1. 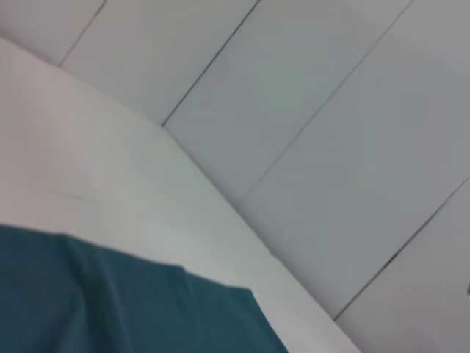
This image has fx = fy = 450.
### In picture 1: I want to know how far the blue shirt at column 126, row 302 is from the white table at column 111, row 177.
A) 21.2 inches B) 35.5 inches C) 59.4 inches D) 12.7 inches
D

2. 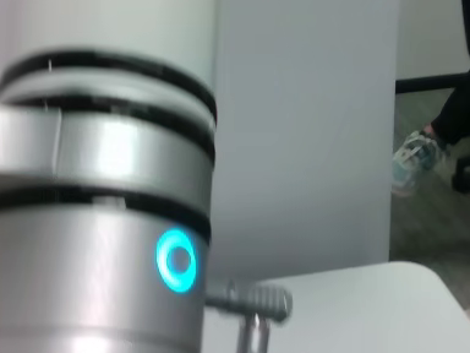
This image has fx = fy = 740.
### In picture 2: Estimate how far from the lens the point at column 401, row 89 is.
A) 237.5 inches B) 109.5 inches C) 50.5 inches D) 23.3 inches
B

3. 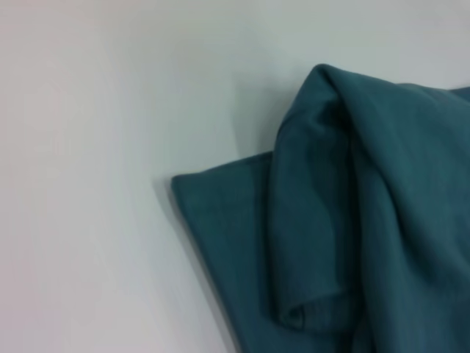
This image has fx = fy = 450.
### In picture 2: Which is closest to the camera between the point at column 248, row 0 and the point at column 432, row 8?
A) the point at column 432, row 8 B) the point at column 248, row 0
B

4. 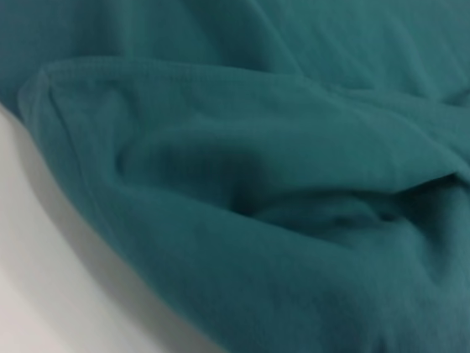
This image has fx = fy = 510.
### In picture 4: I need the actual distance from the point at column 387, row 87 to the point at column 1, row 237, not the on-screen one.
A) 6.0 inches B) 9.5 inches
B

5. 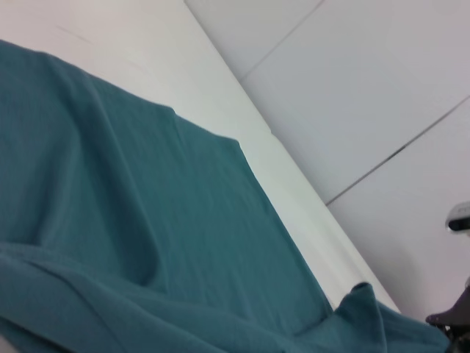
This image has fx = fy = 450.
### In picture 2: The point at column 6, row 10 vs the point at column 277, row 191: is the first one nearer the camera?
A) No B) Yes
B

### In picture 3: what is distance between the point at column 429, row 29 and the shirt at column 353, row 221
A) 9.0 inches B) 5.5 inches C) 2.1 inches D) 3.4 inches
A

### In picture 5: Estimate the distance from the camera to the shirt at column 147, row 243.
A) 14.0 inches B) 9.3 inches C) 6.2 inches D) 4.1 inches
A

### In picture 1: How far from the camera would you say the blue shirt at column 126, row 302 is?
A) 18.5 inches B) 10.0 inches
A

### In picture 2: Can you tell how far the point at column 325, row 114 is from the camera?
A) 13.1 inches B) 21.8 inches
B

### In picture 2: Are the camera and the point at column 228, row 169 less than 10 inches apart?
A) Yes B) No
B

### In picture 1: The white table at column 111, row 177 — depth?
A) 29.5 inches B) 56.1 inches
A

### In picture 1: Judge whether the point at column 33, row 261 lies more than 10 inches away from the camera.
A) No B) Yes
B

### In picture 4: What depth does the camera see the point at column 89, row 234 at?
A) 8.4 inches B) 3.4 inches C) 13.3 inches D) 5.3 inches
A

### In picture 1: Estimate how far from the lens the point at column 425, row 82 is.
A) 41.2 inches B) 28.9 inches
A

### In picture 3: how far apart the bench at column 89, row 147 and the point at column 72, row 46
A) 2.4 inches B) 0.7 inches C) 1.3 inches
A

